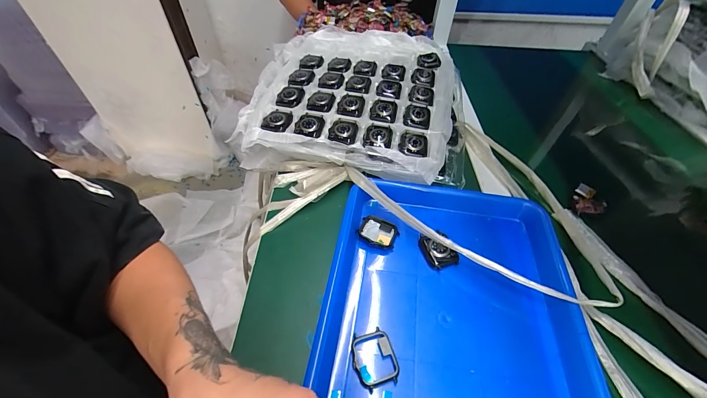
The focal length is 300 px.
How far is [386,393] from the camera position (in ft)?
0.88

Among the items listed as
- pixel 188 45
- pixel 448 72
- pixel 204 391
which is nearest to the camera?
pixel 204 391

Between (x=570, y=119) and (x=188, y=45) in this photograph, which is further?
(x=188, y=45)

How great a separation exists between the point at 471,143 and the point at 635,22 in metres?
0.55

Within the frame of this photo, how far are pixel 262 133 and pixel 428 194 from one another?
24.1cm

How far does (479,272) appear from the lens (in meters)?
0.34

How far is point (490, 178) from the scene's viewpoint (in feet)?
1.48

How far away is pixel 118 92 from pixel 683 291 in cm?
173.0

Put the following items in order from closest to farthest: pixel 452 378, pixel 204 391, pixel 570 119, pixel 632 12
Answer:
1. pixel 204 391
2. pixel 452 378
3. pixel 632 12
4. pixel 570 119

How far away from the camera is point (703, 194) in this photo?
0.47 meters

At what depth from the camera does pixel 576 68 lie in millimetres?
811

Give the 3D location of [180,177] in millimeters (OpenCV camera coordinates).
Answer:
(-812, -99, 1405)

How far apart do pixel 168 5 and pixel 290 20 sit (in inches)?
18.93

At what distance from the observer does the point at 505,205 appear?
1.253 ft

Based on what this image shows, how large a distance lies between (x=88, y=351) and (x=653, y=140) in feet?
3.09

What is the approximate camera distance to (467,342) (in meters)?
0.29

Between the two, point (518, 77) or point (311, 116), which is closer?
point (311, 116)

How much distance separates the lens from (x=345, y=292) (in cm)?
32.3

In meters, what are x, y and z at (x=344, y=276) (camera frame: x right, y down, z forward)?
(-0.010, 0.085, 0.332)

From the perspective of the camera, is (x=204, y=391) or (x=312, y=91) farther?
(x=312, y=91)

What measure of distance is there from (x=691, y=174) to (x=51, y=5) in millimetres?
1784

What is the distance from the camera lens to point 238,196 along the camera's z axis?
1330 mm

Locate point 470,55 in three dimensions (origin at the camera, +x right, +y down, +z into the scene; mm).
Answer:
(322, -396, 825)
